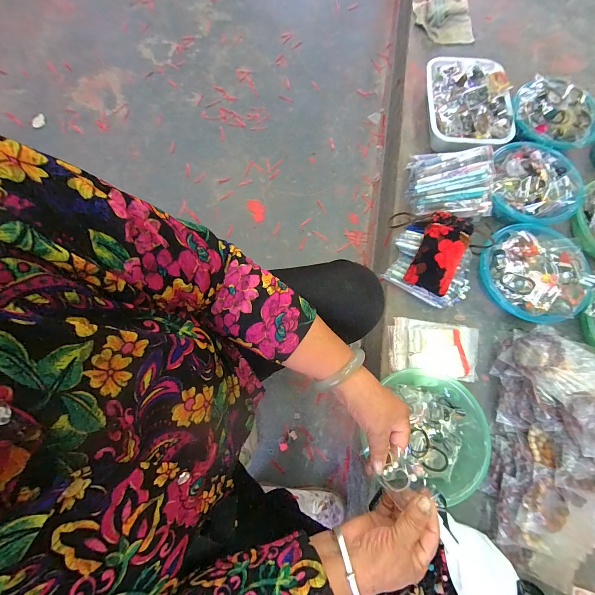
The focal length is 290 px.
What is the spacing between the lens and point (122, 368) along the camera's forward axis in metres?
0.22

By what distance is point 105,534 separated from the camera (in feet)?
0.65

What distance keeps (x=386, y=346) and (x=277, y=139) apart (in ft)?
2.77

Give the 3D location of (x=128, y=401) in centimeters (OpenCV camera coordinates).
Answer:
(-12.6, 7.7, 21.8)

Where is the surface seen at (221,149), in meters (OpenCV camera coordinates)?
(-0.276, -0.538, 1.068)

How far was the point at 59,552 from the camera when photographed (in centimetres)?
17.3

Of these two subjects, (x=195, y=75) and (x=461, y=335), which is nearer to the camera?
(x=461, y=335)

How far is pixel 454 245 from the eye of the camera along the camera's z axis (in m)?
0.62

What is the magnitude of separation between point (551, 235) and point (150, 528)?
0.87 metres

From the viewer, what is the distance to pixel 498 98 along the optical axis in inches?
30.04

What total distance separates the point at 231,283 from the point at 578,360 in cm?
66.5

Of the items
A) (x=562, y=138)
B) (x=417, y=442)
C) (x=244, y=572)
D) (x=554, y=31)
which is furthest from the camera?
(x=554, y=31)

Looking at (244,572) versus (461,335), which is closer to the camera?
(244,572)

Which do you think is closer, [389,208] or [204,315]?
[204,315]

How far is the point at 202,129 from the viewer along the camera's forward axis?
1.10 metres

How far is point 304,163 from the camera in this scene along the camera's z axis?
104.0 centimetres

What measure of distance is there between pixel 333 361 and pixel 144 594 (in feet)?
0.81

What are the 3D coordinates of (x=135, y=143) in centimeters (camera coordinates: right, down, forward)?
(-61.5, -58.7, 111.8)

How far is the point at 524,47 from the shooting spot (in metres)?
0.93

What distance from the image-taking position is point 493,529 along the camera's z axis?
1.825 ft

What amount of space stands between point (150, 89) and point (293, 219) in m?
0.82

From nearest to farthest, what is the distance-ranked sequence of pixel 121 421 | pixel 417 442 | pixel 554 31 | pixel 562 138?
pixel 121 421
pixel 417 442
pixel 562 138
pixel 554 31

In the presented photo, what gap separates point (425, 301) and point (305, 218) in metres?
0.48
